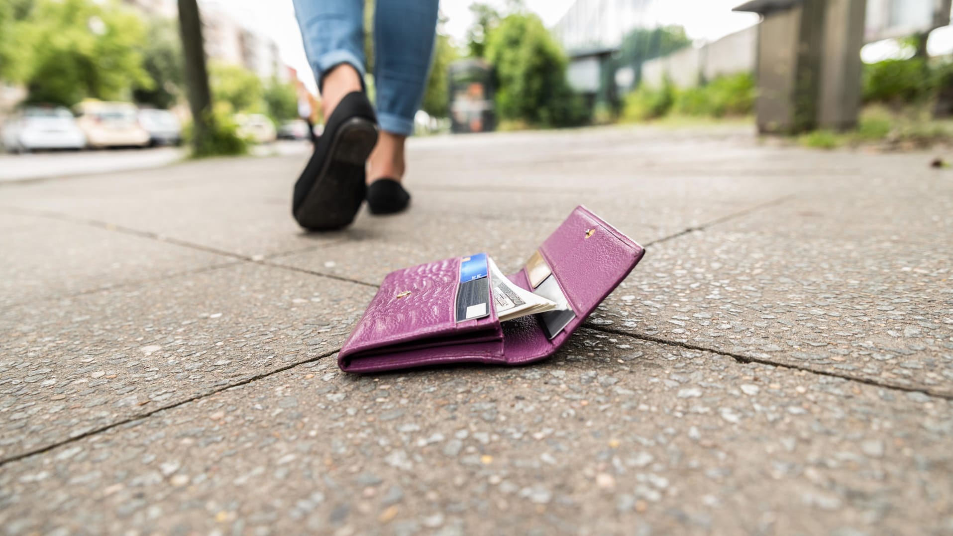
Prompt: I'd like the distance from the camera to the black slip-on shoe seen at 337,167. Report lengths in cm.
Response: 102.3 cm

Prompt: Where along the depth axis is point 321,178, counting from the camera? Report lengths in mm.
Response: 1032 mm

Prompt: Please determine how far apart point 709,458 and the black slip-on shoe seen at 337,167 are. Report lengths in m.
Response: 0.706 m

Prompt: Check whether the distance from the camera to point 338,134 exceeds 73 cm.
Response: Yes

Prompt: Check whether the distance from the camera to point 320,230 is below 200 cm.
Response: Yes

